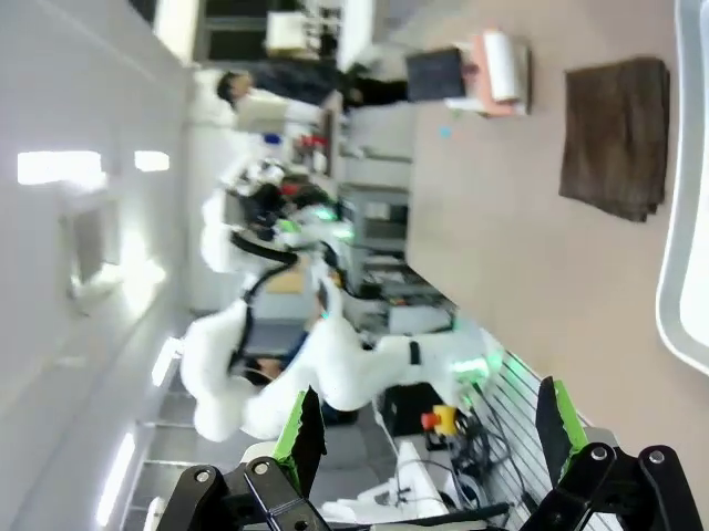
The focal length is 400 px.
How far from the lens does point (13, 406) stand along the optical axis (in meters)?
1.449

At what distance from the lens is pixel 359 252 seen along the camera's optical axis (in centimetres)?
225.7

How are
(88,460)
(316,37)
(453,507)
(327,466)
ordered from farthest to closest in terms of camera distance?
1. (316,37)
2. (327,466)
3. (88,460)
4. (453,507)

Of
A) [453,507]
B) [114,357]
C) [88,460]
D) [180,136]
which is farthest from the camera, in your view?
[180,136]

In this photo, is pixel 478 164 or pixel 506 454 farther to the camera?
pixel 506 454

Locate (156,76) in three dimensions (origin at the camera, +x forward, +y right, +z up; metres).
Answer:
(3.765, -2.131, 2.234)

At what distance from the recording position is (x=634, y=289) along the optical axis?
34.5 cm

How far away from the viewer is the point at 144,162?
367.4 cm

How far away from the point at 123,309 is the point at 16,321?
161.6 cm

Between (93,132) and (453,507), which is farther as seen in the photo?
(93,132)

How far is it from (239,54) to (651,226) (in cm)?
624.0

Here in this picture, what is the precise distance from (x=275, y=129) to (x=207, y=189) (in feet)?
4.313

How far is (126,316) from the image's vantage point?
3.259m

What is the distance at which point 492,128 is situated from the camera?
24.05 inches

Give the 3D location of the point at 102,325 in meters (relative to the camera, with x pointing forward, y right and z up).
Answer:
(2.711, -1.896, -0.370)

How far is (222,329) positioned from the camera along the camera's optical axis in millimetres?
811

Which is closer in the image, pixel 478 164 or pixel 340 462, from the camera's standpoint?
pixel 478 164

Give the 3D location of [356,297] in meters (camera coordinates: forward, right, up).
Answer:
(2.408, 0.045, -0.115)

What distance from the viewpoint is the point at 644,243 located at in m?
0.331

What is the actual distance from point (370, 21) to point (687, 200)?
1514mm

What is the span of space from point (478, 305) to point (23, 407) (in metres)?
2.193

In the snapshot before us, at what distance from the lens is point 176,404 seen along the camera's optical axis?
3915mm

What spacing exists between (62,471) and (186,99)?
16.845 feet
